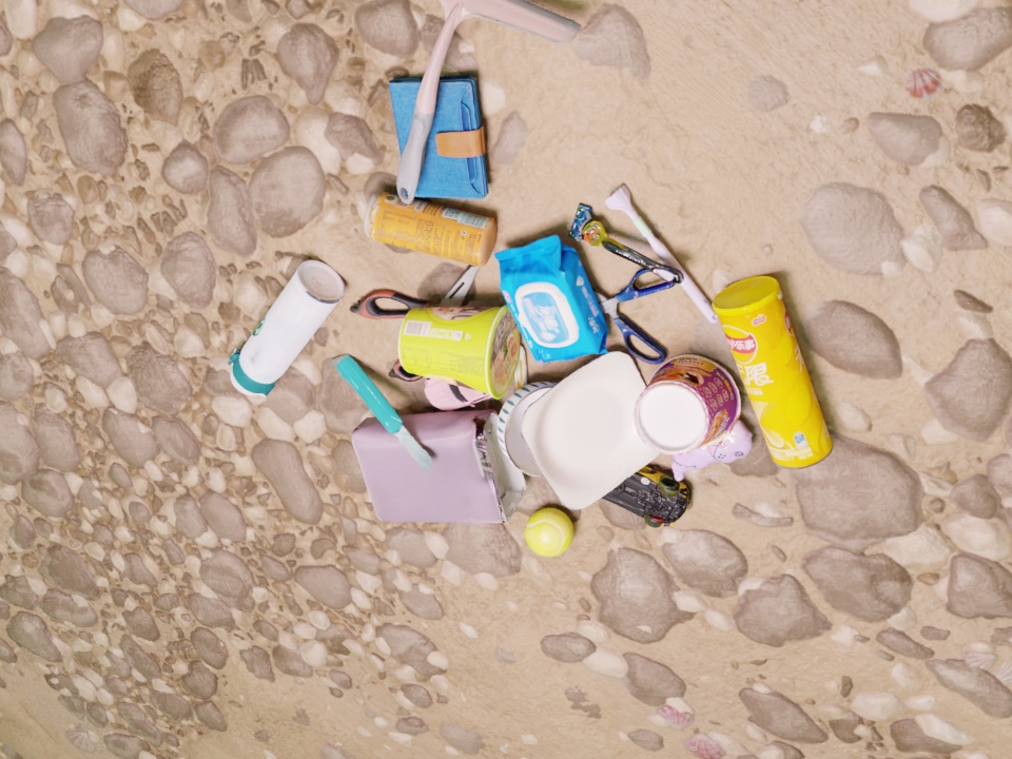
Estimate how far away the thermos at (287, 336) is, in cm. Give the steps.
Edges: (331, 266), (239, 390)
Actual span parallel to the image plane ≈ 20.2 cm
Span in the image = √((331 - 239)² + (390 - 266)²) = 154 px
Focal length ≈ 970 px
Distance from the camera = focal length · actual span / span in the image = 970 · 20.2 / 154 = 127.2 cm
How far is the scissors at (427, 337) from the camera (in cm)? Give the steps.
Edges: (351, 310), (520, 332)
Actual span parallel to the image plane ≈ 21.3 cm
Span in the image = √((520 - 351)² + (332 - 310)²) = 170 px
Distance from the camera = focal length · actual span / span in the image = 970 · 21.3 / 170 = 121.5 cm
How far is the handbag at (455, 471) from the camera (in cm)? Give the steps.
Edges: (361, 472), (522, 473)
Actual span parallel to the image plane ≈ 21.1 cm
Span in the image = √((522 - 361)² + (473 - 472)²) = 161 px
Distance from the camera = focal length · actual span / span in the image = 970 · 21.1 / 161 = 127.1 cm
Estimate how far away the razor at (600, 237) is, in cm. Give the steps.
Edges: (576, 208), (678, 282)
Actual span parallel to the image plane ≈ 13.7 cm
Span in the image = √((678 - 576)² + (282 - 208)²) = 126 px
Distance from the camera = focal length · actual span / span in the image = 970 · 13.7 / 126 = 105.5 cm
